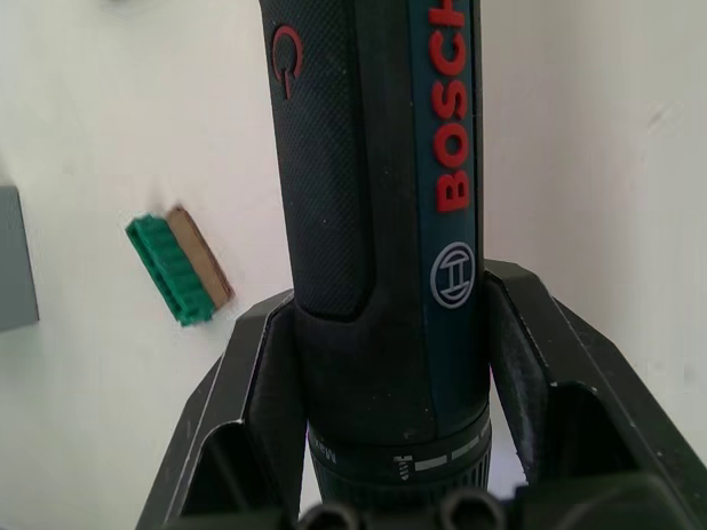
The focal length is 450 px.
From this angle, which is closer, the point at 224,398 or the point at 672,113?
the point at 224,398

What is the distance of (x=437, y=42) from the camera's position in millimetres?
65

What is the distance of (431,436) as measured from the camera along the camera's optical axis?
0.08 meters

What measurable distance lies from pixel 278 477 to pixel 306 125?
0.05 meters

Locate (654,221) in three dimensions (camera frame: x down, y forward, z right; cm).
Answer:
(-1.0, 10.5, 7.2)

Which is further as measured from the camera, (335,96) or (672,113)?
(672,113)

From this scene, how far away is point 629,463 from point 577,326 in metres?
0.02

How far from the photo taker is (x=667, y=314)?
10.9 cm

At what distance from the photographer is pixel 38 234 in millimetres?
258

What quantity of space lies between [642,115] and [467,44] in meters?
0.06

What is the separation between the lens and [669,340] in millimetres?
110

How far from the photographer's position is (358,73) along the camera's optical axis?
0.211 feet

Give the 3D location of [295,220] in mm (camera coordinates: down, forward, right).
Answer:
(-8, 76, -10)

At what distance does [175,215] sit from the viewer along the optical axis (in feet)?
0.61

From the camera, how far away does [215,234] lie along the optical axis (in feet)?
0.60

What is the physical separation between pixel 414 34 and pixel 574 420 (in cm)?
5.9

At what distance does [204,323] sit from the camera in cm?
20.0

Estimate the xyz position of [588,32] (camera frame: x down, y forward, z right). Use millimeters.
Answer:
(-53, 100, 53)

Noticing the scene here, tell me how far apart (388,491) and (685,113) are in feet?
0.34

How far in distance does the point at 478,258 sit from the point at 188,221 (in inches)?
5.54
